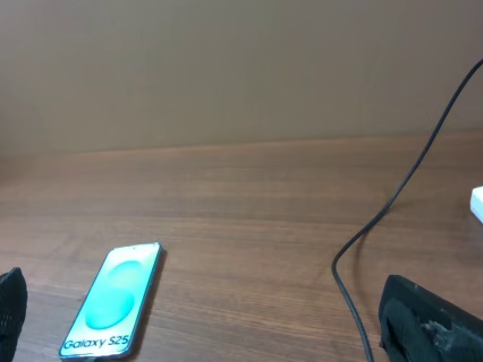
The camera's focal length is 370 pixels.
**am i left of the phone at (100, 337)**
No

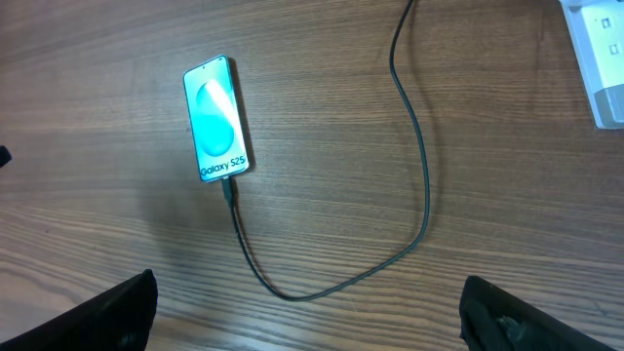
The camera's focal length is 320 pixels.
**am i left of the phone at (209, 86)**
No

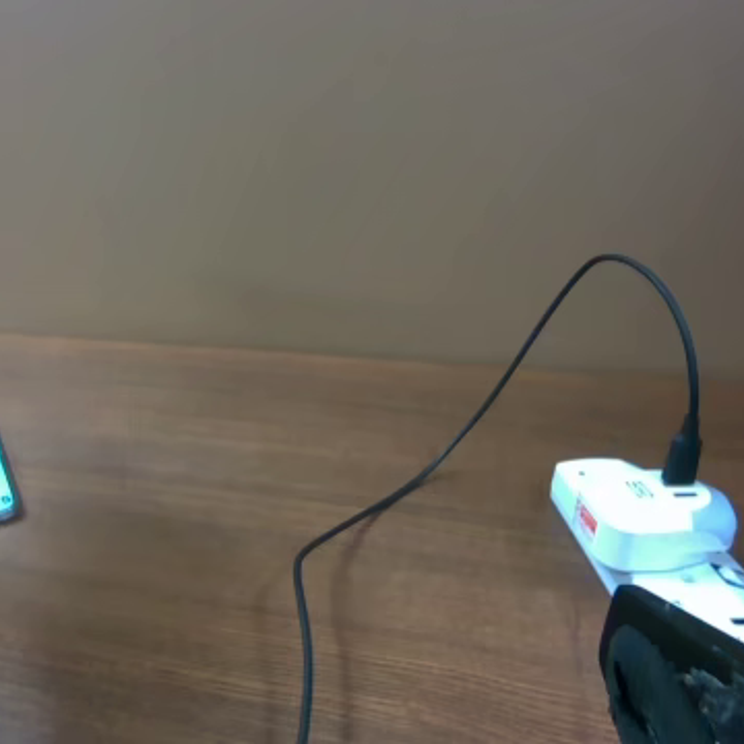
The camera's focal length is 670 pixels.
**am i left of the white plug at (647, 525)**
Yes

